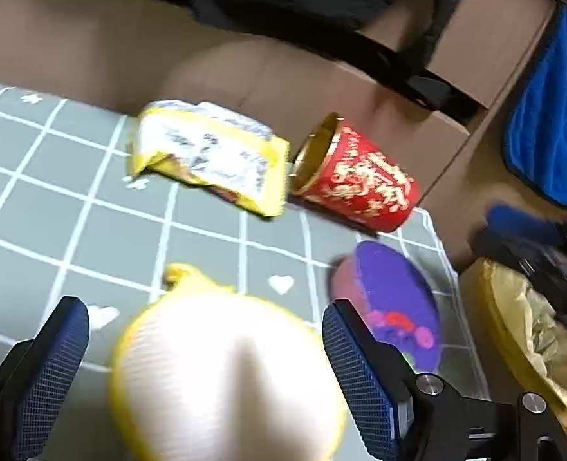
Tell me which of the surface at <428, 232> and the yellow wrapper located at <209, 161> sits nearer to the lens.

It's the yellow wrapper located at <209, 161>.

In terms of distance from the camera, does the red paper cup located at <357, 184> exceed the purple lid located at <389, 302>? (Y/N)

Y

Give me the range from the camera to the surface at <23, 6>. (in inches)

Estimated at 7.8 in.

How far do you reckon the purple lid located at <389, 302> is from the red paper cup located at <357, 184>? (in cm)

Best guess: 8.6 cm.

